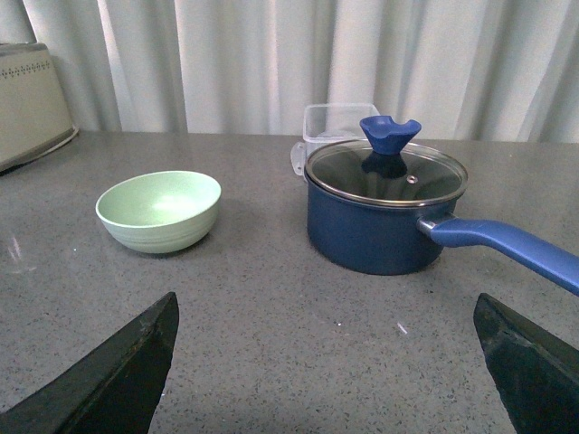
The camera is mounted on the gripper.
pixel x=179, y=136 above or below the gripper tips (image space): above
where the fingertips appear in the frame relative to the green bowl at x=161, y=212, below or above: below
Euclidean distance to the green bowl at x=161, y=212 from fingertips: 15.6 in
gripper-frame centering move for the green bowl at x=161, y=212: left by 6.8 in, then down by 5.9 in
